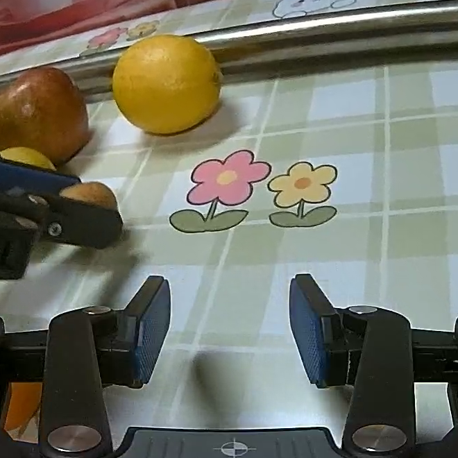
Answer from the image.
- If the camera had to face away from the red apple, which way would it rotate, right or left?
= right
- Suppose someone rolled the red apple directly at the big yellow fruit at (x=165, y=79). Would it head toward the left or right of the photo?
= right
